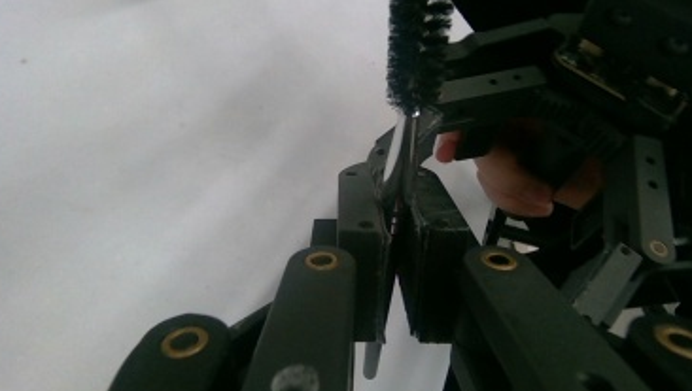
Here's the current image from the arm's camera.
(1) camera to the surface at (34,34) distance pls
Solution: 16.7 cm
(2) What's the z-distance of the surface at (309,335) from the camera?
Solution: 5.7 cm
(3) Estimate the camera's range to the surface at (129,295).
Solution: 15.5 cm
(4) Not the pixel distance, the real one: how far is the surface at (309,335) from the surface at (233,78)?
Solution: 19.8 cm
